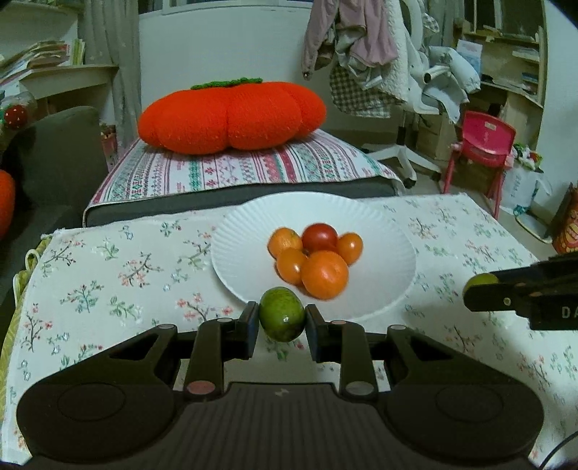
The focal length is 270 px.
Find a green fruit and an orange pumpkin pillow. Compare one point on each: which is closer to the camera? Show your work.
Green fruit: at (282, 315), depth ≈ 14.1 cm
Orange pumpkin pillow: at (231, 116), depth ≈ 36.8 cm
Depths: 14.1 < 36.8
Closer to the camera: green fruit
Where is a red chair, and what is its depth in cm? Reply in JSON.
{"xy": [481, 145], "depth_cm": 97.2}
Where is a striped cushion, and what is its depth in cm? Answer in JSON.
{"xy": [231, 170], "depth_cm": 40.4}
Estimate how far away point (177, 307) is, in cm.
24.5
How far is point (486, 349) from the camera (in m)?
0.20
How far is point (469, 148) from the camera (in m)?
1.03
